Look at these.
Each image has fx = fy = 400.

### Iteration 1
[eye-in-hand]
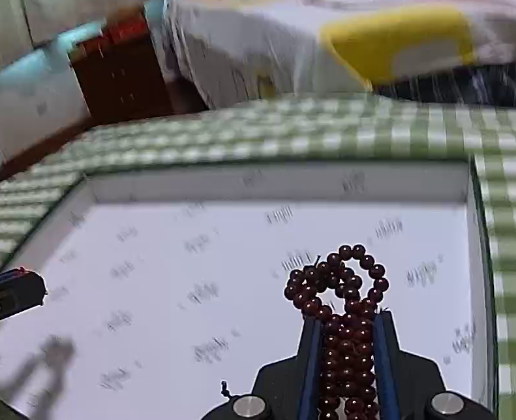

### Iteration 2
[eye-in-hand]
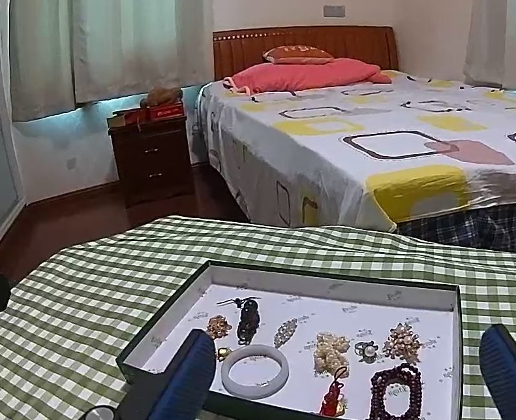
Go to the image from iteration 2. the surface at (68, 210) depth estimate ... 2445 mm
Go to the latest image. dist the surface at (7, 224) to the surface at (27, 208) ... 376 mm
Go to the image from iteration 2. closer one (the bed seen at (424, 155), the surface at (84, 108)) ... The bed seen at (424, 155)
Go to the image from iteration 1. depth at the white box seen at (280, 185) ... 281 mm
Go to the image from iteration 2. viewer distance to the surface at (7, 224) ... 2083 mm
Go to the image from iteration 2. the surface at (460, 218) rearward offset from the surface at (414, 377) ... 375 mm
